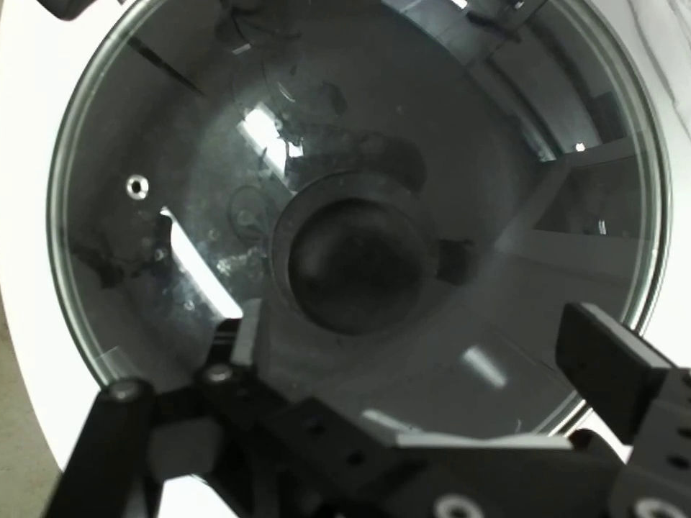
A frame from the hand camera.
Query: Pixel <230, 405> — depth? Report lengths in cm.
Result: 10.4 centimetres.
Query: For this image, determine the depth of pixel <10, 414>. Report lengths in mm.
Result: 1102 millimetres.
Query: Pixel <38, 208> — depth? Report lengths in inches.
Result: 12.7 inches.
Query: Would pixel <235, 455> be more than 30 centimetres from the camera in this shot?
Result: No.
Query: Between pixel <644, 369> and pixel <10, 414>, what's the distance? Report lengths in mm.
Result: 1295 millimetres.
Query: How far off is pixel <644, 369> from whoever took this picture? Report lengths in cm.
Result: 12.9 centimetres.
